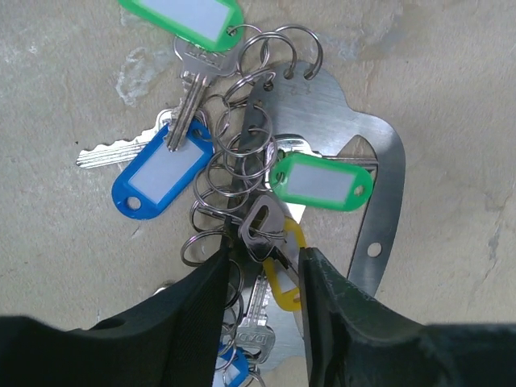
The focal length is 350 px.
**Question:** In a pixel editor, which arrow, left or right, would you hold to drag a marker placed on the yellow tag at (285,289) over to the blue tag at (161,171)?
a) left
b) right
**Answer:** a

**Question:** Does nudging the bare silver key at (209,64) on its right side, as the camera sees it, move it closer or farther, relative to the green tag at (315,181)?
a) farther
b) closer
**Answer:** a

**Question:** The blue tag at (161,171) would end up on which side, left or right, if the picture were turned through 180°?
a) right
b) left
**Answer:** a

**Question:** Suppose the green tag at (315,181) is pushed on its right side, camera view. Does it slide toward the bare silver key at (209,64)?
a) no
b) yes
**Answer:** b

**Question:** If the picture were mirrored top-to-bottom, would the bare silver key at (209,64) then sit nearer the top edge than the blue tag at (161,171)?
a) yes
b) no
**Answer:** b

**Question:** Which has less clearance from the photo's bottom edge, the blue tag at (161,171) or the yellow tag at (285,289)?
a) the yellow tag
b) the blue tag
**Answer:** a

